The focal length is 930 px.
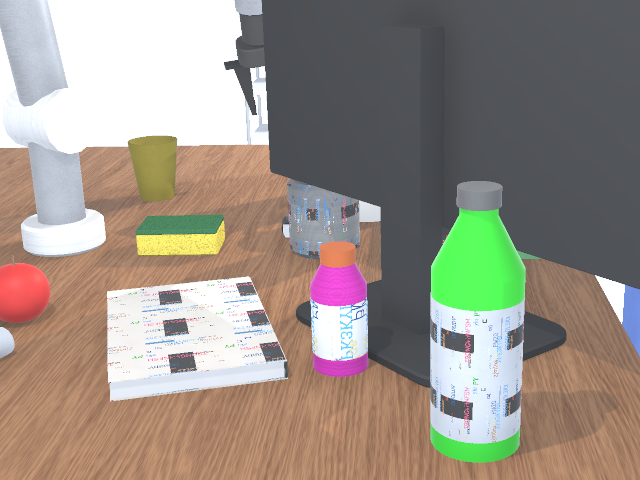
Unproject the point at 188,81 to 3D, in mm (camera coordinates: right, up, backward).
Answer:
(-556, 670, -3952)

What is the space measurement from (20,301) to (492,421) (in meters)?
0.484

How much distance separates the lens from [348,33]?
34.64 inches

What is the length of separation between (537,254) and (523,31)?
0.569 ft

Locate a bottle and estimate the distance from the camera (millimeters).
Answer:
(339, 312), 770 millimeters

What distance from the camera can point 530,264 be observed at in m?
1.041

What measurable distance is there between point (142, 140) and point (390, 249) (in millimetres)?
638

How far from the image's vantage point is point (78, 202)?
1.136m

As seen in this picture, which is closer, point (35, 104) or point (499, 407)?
point (499, 407)

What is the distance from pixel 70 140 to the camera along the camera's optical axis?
109.7 cm

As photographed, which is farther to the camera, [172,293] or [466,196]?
[172,293]

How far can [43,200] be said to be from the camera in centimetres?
112.2

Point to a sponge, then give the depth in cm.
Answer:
(180,235), 110.3 cm

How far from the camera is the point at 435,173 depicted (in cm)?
80.5

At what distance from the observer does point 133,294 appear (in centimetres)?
94.3

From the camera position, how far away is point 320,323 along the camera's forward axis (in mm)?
780

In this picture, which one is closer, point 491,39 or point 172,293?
point 491,39

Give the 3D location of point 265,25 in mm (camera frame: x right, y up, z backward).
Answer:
(-58, 228, -993)

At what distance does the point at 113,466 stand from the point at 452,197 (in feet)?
1.174
